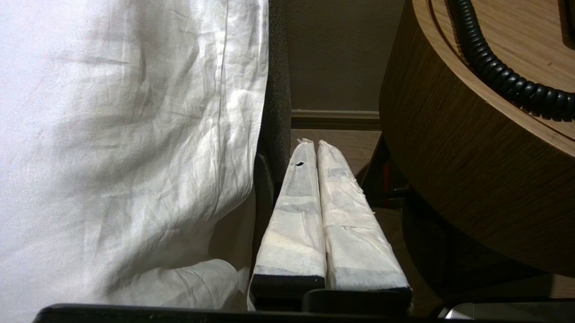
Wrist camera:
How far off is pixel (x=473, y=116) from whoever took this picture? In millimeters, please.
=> 221
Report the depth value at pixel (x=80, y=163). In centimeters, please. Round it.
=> 14
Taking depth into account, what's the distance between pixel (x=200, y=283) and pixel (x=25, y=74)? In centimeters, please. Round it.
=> 15
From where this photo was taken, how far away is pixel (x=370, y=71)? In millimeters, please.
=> 710
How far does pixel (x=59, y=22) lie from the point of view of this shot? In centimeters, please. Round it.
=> 15
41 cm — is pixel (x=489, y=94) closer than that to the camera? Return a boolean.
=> True
